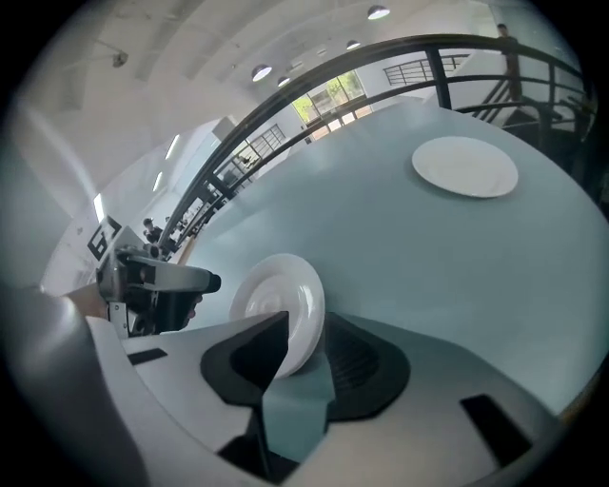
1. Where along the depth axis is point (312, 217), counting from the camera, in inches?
about 9.7in
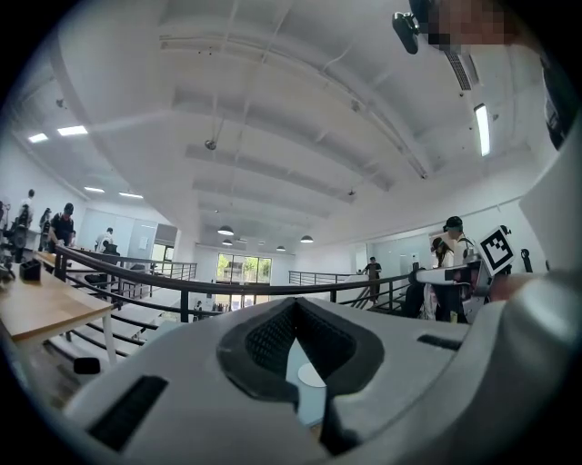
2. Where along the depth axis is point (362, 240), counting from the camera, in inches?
about 186.4in
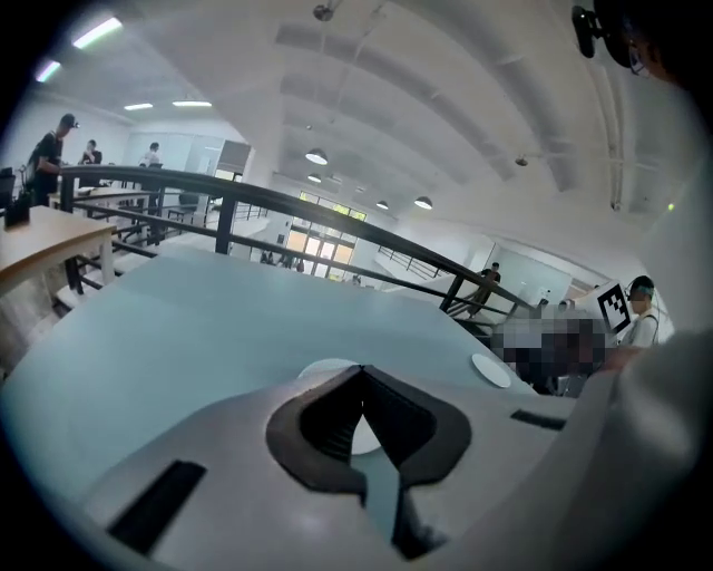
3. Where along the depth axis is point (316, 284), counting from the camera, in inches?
about 22.9in
